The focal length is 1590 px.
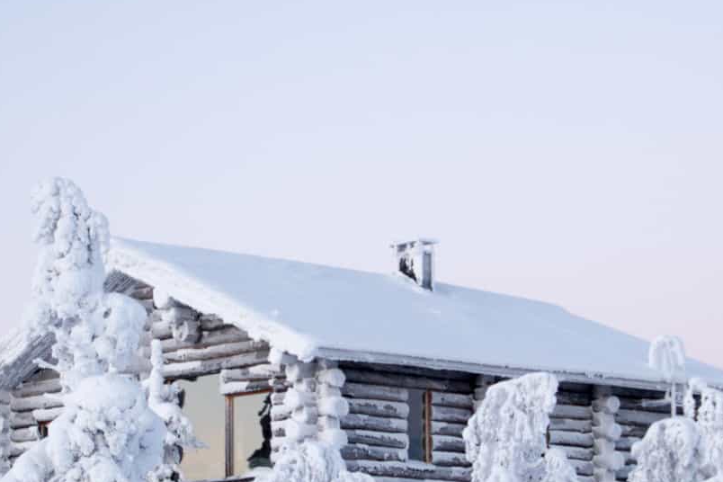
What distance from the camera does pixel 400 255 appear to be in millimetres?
31000

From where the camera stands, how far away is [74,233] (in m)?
14.5

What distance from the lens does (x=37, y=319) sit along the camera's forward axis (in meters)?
14.4

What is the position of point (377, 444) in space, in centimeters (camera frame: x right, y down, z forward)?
(25, 325, 2525)

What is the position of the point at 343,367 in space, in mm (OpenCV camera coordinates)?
(-293, 2004, 25162)

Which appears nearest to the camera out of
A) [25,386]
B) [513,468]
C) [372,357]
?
[513,468]

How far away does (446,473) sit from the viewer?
2615cm

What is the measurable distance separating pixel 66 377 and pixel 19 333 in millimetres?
13081

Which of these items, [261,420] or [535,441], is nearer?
[535,441]

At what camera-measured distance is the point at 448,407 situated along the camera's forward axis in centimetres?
2652

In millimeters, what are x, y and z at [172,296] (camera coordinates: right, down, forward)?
(-3135, 917, 26326)

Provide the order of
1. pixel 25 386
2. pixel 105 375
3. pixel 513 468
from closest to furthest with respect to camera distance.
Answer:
pixel 105 375 → pixel 513 468 → pixel 25 386

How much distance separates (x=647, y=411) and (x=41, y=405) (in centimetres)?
1100

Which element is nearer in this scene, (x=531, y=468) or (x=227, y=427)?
(x=531, y=468)

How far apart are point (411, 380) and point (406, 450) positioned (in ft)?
3.85

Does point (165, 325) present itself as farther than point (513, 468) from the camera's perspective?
Yes

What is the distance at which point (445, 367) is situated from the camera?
25.1 metres

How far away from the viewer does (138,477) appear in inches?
559

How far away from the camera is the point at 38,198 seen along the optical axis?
14489 millimetres

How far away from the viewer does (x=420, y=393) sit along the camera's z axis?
2661 cm

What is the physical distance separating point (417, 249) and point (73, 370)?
16.3 m

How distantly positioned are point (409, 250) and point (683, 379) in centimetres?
765

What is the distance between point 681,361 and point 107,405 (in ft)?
35.1
